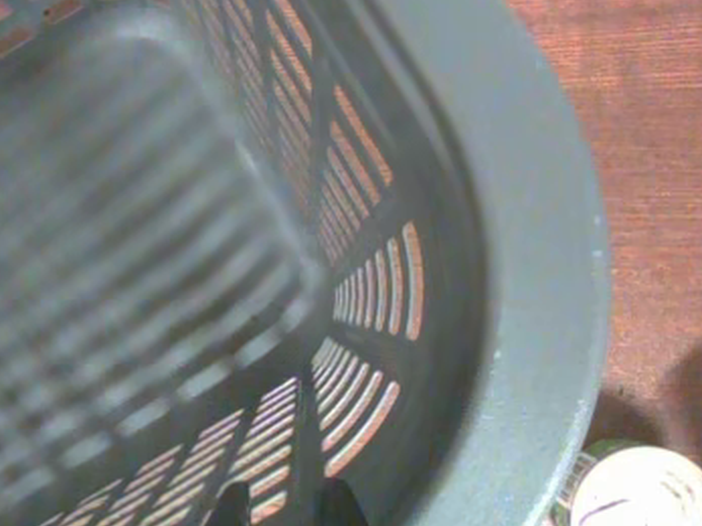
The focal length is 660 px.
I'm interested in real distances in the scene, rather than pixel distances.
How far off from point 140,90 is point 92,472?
21.4 centimetres

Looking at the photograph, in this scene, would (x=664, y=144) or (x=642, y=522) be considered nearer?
(x=642, y=522)

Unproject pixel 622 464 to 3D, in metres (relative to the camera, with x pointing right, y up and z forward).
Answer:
(0.135, -0.101, 0.339)

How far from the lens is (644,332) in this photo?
0.377m

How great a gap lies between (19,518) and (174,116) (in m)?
0.238

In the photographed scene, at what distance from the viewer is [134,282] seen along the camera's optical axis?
13.95 inches

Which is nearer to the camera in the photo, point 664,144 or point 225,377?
point 225,377

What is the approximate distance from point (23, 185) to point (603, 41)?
342mm

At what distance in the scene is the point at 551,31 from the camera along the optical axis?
0.392 meters

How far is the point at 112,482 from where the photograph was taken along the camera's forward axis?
1.126ft

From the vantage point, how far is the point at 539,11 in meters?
0.393

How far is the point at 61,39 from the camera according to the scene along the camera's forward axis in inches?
14.12

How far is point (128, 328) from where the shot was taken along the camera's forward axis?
352mm

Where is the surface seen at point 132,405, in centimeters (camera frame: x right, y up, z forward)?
(-11.9, -7.8, 34.8)

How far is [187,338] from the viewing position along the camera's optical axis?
352mm

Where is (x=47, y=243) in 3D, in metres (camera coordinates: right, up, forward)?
(-0.170, 0.011, 0.354)

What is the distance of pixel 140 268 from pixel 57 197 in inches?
2.48

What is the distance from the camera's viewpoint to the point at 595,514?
33.8cm

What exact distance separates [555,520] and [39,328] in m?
0.301

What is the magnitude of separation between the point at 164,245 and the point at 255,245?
0.051 meters

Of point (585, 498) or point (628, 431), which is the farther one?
point (628, 431)
